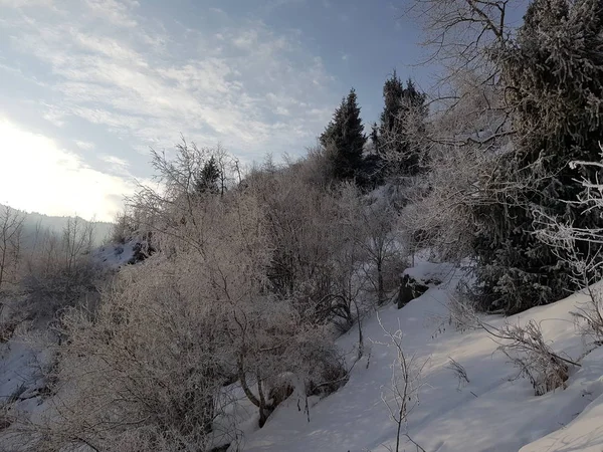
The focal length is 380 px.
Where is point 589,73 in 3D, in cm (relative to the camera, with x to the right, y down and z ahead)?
(510, -270, 679)

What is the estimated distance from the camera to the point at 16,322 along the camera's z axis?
1984 cm

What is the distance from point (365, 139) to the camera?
27.2 metres

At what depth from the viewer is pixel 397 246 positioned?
1848cm

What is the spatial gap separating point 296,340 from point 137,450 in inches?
160

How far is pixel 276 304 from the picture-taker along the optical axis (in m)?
9.72

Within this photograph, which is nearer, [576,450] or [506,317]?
[576,450]

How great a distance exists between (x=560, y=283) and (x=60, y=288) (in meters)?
22.8

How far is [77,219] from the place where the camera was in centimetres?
3030

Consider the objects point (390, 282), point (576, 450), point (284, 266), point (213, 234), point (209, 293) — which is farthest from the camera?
point (390, 282)

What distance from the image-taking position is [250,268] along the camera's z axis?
9914 mm

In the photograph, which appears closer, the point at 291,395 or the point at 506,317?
the point at 506,317

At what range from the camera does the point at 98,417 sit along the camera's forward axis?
7.49 m

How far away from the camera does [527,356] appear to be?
5.23m

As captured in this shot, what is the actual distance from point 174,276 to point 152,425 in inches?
128

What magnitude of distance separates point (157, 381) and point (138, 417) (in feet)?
2.53

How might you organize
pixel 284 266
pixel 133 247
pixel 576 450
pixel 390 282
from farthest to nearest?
pixel 133 247 > pixel 390 282 > pixel 284 266 > pixel 576 450

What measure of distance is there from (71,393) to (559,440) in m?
8.54

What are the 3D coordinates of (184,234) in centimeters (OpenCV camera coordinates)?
(-317, 23, 1038)

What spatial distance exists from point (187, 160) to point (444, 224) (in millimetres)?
7354

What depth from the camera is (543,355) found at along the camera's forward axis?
4.57 metres

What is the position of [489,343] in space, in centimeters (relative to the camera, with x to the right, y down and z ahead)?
(353, 219, 718)
